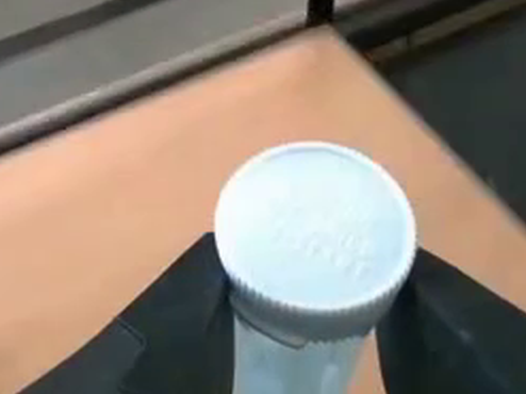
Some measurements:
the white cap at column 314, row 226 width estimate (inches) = 1.0
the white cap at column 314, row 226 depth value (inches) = 3.7
